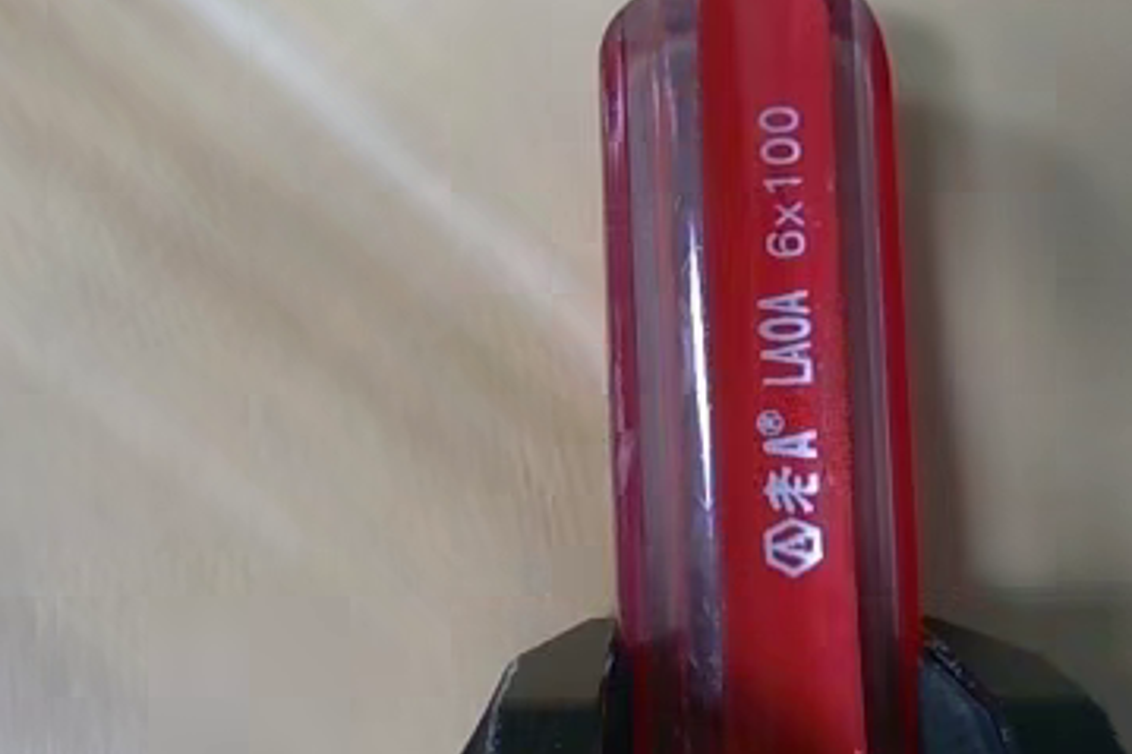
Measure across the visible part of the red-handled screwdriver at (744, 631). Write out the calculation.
True span ≈ 2.2 cm
Edge pixels: (616, 637), (921, 624)
Span in the image = √((921 − 616)² + (637 − 624)²) = 305 px
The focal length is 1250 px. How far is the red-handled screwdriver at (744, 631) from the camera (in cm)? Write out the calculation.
Distance = focal length × true span / span in the image = 1250 × 2.2 / 305 = 9.0 cm
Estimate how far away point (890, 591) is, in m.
0.089
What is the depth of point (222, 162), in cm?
11.6
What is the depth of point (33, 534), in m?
0.110
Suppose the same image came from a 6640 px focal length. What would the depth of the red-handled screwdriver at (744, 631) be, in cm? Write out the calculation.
Distance = focal length × true span / span in the image = 6640 × 2.2 / 305 = 47.9 cm
